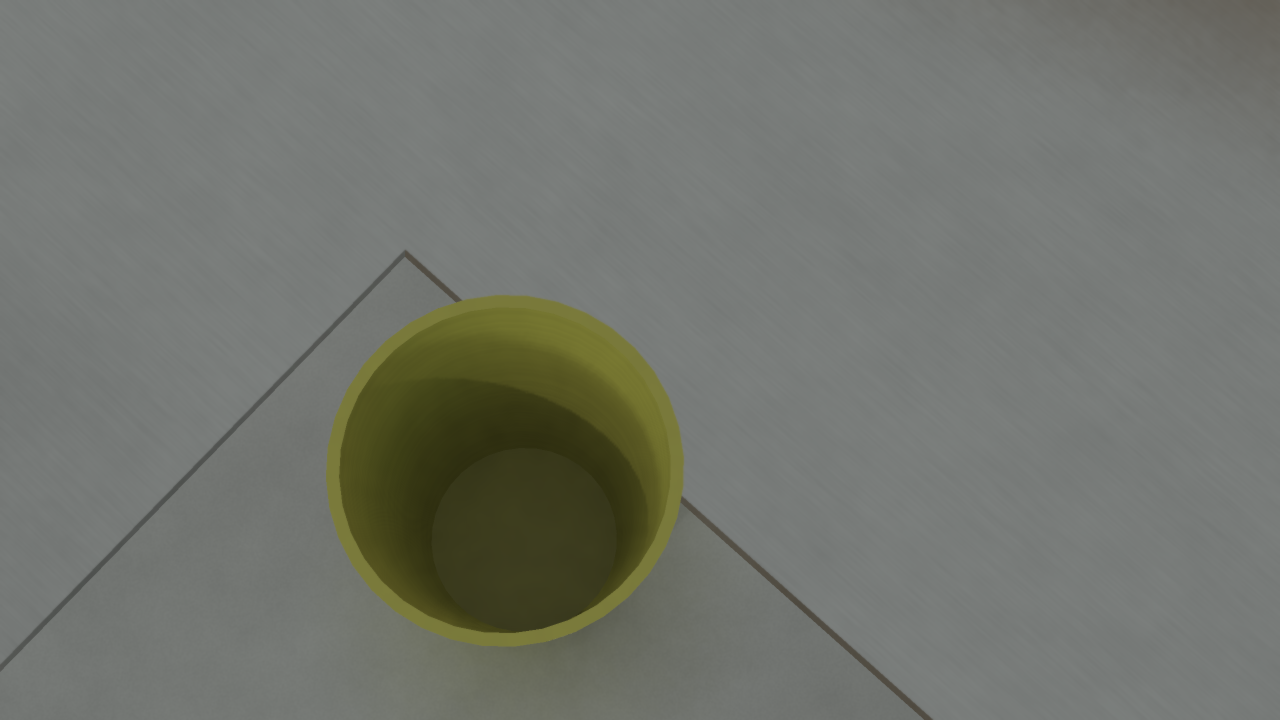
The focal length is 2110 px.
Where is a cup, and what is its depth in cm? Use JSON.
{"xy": [505, 470], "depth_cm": 58.2}
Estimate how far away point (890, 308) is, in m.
1.496
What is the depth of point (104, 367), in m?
1.479
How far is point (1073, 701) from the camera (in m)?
1.431
